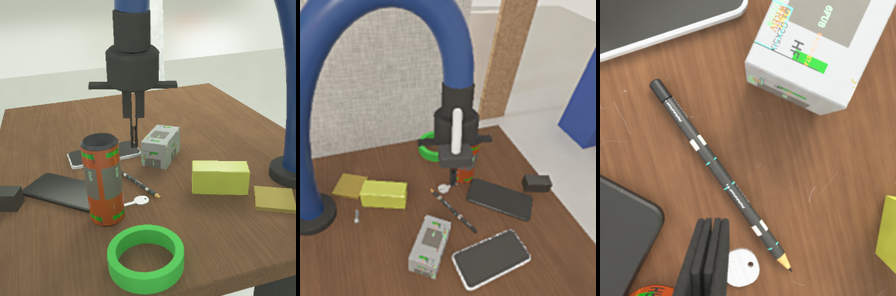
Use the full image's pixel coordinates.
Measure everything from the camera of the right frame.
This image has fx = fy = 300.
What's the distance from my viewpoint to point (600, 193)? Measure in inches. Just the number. 7.2
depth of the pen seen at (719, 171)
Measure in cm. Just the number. 18.1
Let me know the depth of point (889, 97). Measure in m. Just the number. 0.185
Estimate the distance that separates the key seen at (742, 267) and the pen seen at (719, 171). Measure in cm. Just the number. 6.4
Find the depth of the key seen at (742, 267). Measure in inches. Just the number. 7.5
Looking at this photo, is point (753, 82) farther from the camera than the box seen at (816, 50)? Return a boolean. true
